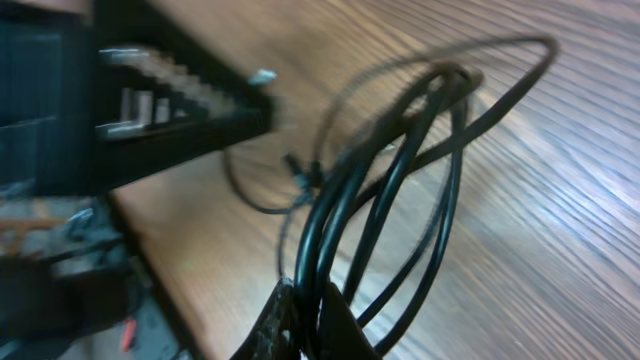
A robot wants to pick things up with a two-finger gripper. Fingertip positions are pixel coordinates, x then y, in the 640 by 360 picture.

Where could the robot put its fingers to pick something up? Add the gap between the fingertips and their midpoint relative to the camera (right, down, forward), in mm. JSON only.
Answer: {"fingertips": [[451, 109], [498, 155]], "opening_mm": 47, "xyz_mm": [114, -34, 234]}

